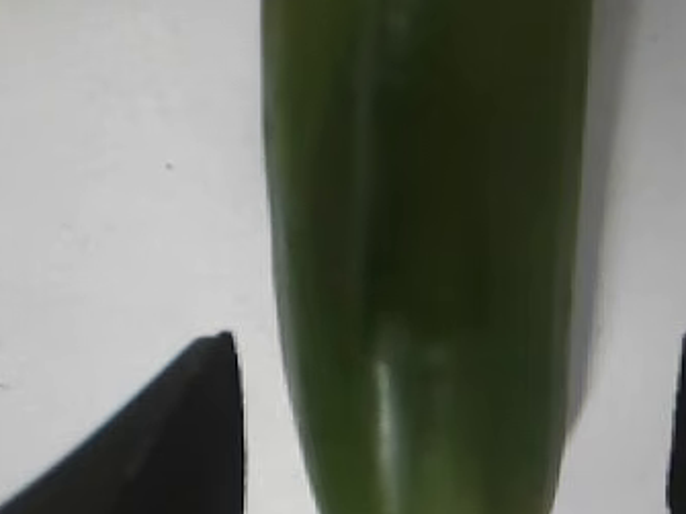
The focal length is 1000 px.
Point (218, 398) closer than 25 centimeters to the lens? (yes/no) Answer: Yes.
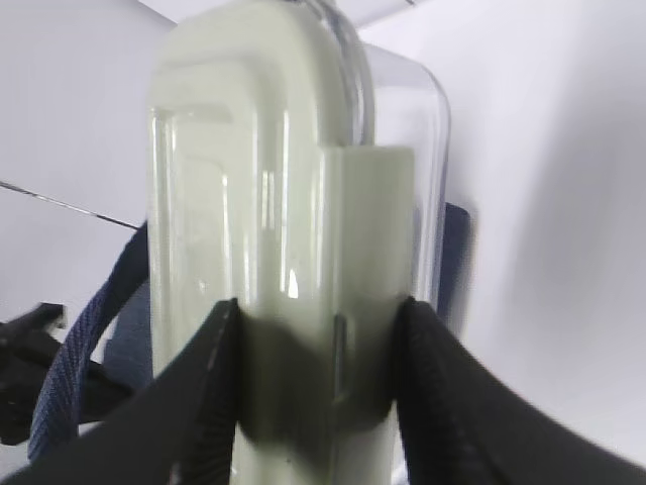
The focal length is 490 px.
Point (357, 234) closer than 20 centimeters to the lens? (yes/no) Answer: Yes.
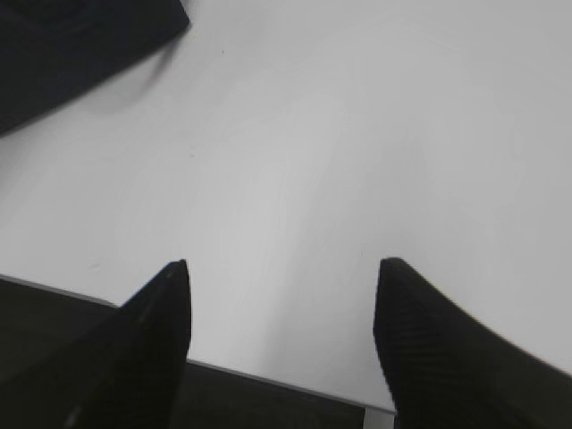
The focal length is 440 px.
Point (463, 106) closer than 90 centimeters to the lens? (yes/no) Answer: Yes.
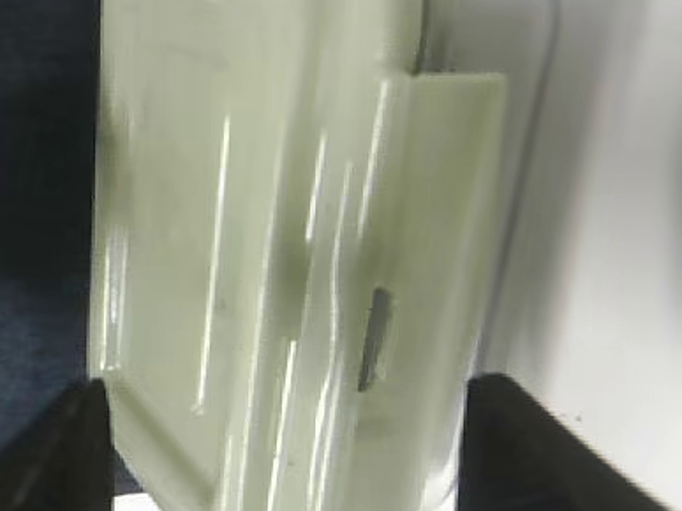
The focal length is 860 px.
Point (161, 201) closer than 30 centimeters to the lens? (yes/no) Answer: Yes.
